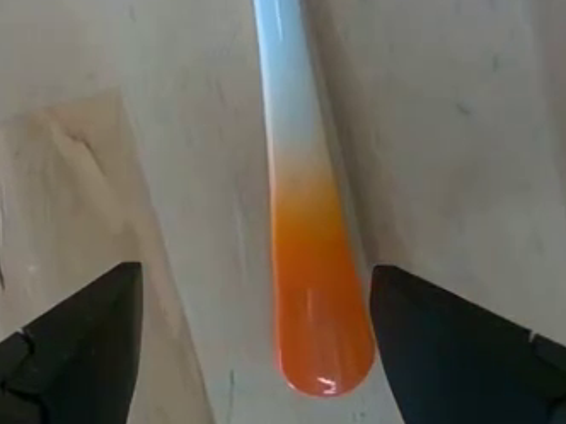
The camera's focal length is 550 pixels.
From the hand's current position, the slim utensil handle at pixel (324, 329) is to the right.
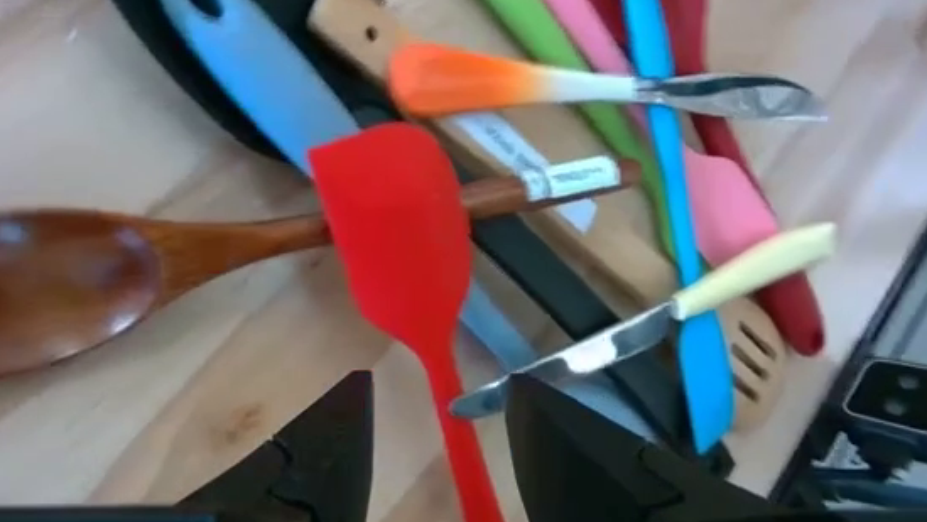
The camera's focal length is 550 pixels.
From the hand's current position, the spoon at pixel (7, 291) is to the left.
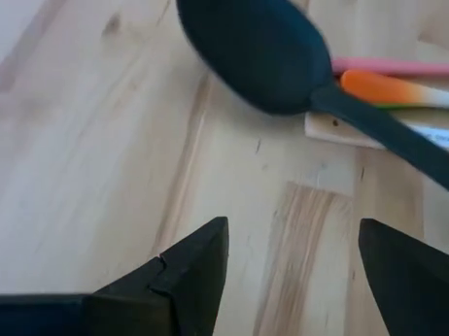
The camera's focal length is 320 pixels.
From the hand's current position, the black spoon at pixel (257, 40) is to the left.
